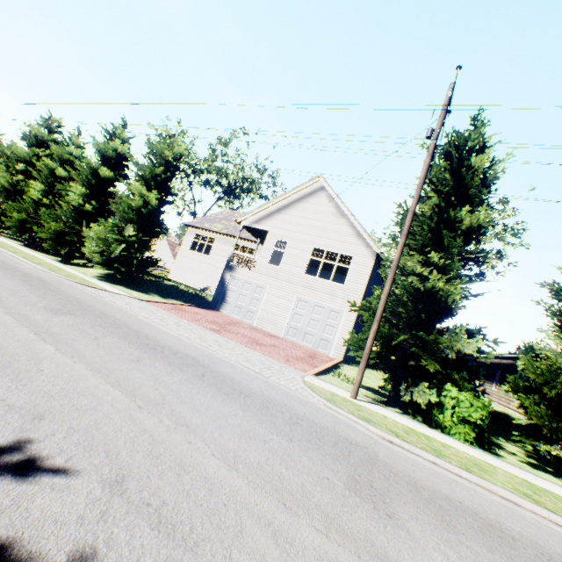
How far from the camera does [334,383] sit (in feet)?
37.2

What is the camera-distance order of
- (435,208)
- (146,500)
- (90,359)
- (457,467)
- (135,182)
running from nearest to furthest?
(146,500)
(90,359)
(457,467)
(435,208)
(135,182)

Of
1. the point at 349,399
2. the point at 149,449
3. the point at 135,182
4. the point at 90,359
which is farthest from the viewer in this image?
the point at 135,182

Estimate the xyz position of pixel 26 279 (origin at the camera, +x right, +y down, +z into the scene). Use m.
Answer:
(-8.78, -0.05, 9.70)

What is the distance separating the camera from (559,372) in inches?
375

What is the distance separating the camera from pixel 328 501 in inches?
131

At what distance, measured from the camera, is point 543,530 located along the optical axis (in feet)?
15.4

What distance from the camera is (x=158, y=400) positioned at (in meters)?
4.30

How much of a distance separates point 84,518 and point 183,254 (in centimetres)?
2919

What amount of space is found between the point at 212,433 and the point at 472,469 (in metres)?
6.10

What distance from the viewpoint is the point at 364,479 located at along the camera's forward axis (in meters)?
4.22

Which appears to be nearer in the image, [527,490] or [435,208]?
[527,490]

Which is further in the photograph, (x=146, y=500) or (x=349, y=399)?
(x=349, y=399)

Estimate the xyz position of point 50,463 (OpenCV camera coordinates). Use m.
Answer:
(-2.00, 1.58, 2.44)

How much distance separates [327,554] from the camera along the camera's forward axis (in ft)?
8.30

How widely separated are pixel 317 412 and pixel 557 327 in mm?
10461

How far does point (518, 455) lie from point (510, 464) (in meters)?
2.93

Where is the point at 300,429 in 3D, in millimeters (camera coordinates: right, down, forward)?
(364, 2742, 5176)

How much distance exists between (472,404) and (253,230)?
56.6 feet

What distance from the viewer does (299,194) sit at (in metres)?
20.2

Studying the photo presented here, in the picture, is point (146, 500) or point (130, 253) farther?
point (130, 253)

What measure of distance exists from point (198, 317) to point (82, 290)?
5.68 m

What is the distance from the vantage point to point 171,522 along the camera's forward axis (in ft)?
7.49
